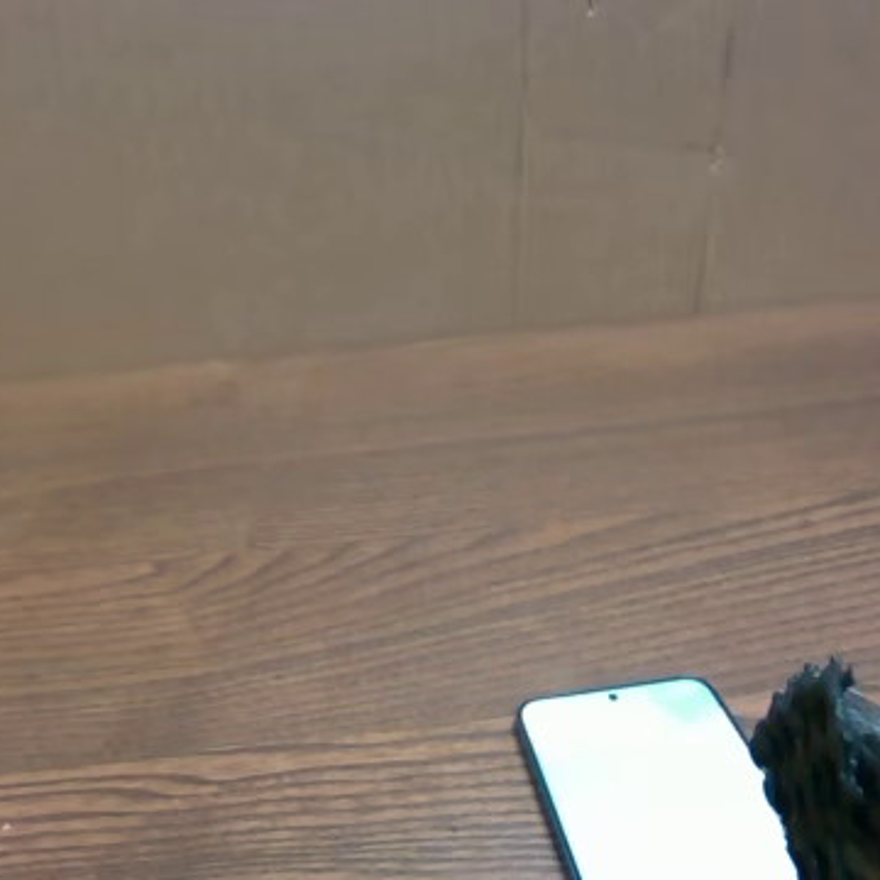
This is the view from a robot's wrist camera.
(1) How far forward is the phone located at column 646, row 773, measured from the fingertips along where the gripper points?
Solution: Estimated 12.2 centimetres.
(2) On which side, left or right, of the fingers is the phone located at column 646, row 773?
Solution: Pretty sure it's right.
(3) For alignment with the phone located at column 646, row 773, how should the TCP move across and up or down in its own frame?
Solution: Move the gripper 10.6 centimetres right and 14.8 centimetres down.
